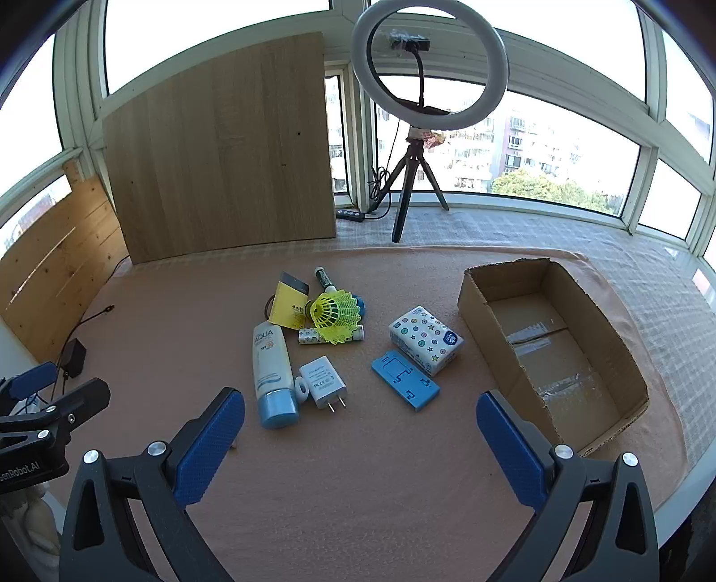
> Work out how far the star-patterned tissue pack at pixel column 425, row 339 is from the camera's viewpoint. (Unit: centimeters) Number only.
30.3
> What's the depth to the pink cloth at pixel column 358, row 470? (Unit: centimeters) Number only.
23.3
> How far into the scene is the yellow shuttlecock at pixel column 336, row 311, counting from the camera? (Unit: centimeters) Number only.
33.2
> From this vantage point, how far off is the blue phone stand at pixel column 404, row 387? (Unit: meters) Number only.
0.288
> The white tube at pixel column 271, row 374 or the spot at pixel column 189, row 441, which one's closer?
spot at pixel column 189, row 441
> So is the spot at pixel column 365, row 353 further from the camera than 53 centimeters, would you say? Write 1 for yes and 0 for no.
0
